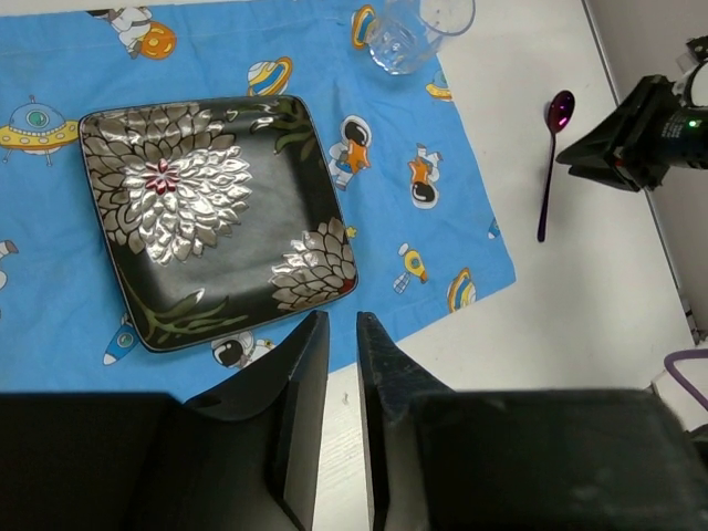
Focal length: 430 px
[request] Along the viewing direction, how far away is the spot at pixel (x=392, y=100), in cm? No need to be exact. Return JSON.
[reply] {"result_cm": 47}
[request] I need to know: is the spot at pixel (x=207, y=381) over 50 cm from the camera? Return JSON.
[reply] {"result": false}
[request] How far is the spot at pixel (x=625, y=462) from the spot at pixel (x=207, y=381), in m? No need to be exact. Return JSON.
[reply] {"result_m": 0.36}
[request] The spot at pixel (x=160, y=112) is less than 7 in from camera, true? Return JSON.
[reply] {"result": false}
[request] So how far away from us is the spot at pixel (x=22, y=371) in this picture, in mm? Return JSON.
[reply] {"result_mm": 305}
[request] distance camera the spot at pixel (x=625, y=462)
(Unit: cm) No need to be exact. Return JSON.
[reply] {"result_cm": 3}
